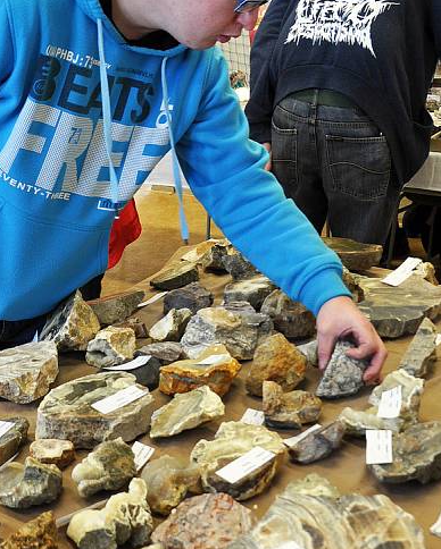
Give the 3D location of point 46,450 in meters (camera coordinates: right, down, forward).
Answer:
(-0.29, 0.29, 1.30)

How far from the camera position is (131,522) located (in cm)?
113

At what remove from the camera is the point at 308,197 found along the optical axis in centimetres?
286

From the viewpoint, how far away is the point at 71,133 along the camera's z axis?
1397 mm

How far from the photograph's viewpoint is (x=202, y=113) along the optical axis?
5.23ft

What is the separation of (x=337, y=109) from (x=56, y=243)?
1.40m

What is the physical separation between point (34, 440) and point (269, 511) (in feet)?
1.57

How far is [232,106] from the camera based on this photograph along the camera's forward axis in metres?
1.63

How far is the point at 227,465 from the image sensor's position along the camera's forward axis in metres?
1.23

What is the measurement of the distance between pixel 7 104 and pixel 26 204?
0.18 meters

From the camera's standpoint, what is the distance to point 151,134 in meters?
1.49

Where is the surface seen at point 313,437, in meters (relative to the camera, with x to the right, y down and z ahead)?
(0.15, 0.27, 1.32)

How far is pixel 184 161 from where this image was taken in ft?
5.53

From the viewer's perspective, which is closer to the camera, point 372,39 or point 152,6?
point 152,6

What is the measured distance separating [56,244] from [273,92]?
1.69 meters

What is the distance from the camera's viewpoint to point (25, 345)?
1591 mm

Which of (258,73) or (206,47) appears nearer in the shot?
(206,47)

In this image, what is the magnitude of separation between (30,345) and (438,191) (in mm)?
2014

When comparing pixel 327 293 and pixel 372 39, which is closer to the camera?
pixel 327 293

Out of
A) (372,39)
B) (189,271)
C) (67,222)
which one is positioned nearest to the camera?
(67,222)

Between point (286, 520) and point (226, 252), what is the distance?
3.76ft

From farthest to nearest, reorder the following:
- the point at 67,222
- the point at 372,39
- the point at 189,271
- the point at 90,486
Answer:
the point at 372,39
the point at 189,271
the point at 67,222
the point at 90,486

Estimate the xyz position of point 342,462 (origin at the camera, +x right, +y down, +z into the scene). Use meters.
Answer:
(0.20, 0.31, 1.31)
